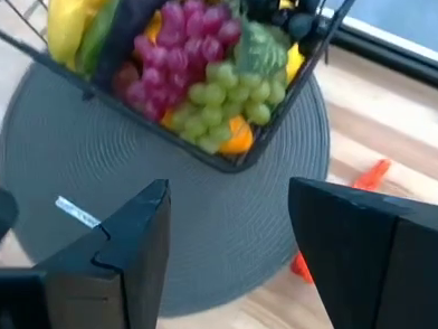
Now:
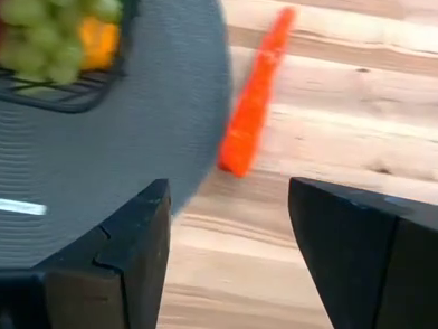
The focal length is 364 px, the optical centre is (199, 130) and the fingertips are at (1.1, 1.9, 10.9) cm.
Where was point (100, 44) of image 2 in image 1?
[238, 136]
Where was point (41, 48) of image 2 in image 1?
[205, 122]
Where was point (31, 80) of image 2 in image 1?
[188, 141]
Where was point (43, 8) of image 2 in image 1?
[222, 98]
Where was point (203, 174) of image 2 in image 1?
[275, 269]
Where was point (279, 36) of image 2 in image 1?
[373, 180]
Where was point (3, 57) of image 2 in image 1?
[176, 119]
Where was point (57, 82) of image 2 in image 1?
[204, 149]
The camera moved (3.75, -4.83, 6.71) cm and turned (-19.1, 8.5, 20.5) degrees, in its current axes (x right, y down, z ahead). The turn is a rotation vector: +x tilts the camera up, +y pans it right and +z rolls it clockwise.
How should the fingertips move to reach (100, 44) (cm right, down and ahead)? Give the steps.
In image 1: (238, 136)
Lens distortion: small
With the camera's turn undone = (238, 136) rotated by (19.1, -8.5, -20.5) degrees = (162, 8)
Disparity in x = 162 - 100 = 62 px
Pixels from centre = 162 - 199 = -37 px
Depth = (focal length * move right - pixels from centre * move ahead) / disparity = (364 * 3.75 - (-37) * 6.71) / 62 = (1365 - (-248.27)) / 62 = 1613.27 / 62 = 26.0 cm
Right of the camera = (x - centre x) * depth / focal length = (100 - 199) * 26.0 / 364 = -7.1 cm
Down from the camera = (y - centre y) * depth / focal length = (44 - 130) * 26.0 / 364 = -6.1 cm
Offset = (right, down, depth) - fingertips = (-7.1, -6.1, 26.0) - (1.1, 1.9, 10.9) = (-8.2, -8.0, 15.1) cm
If I closed now, would that point be between the fingertips? no
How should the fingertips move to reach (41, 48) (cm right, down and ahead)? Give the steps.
In image 1: (205, 122)
Lens distortion: small
With the camera's turn undone = (205, 122) rotated by (19.1, -8.5, -20.5) degrees = (124, 5)
Disparity in x = 124 - 41 = 83 px
Pixels from centre = 124 - 199 = -75 px
Depth = (focal length * move right - pixels from centre * move ahead) / disparity = (364 * 3.75 - (-75) * 6.71) / 83 = (1365 - (-503.25)) / 83 = 1868.25 / 83 = 22.5 cm
Right of the camera = (x - centre x) * depth / focal length = (41 - 199) * 22.5 / 364 = -9.8 cm
Down from the camera = (y - centre y) * depth / focal length = (48 - 130) * 22.5 / 364 = -5.1 cm
Offset = (right, down, depth) - fingertips = (-9.8, -5.1, 22.5) - (1.1, 1.9, 10.9) = (-10.9, -7.0, 11.6) cm
If I closed now, would that point be between the fingertips? no
